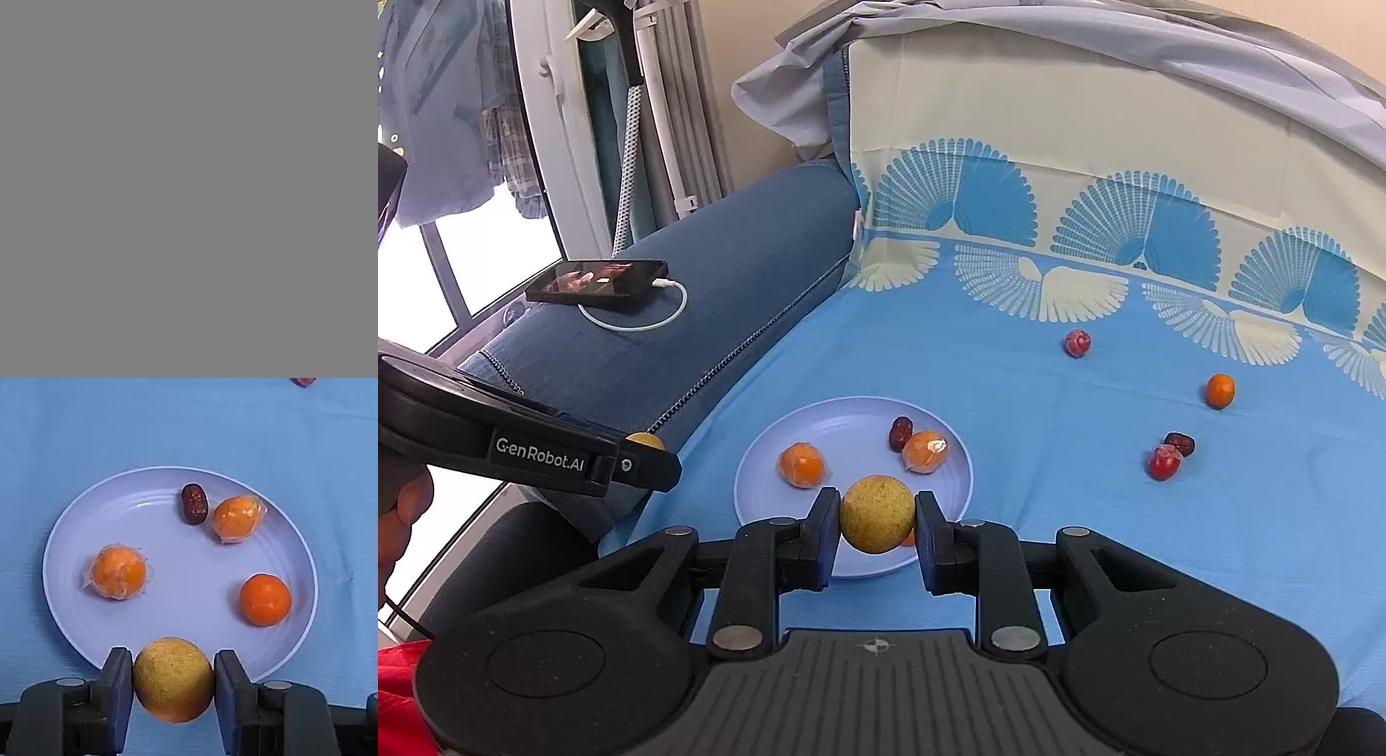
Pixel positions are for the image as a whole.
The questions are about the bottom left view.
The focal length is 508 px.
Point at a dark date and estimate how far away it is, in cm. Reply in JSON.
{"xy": [193, 504], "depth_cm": 39.9}
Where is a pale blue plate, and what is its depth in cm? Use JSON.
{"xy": [82, 628], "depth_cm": 33.3}
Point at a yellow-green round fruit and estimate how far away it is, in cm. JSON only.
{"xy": [174, 681], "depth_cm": 13.3}
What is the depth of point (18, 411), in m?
0.463
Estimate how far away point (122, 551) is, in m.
0.340
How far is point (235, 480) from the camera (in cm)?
40.8
